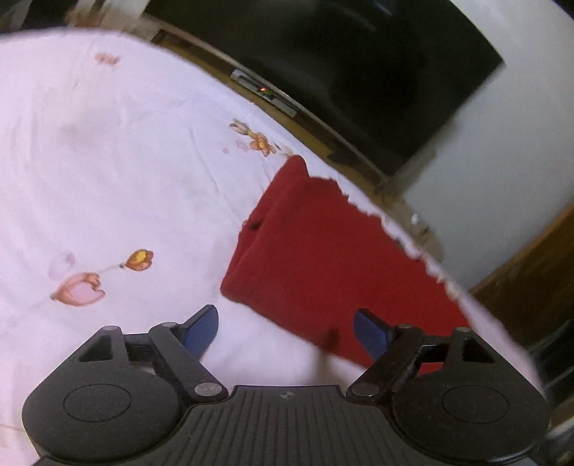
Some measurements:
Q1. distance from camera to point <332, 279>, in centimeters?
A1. ~22.6 centimeters

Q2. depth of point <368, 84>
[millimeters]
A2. ~728 millimeters

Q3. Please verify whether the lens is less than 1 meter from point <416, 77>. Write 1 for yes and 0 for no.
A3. 1

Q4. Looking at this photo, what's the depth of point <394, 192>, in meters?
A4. ~1.131 meters

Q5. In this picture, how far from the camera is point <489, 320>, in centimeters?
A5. ~66.1 centimeters

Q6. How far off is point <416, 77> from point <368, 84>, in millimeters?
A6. ~170 millimeters

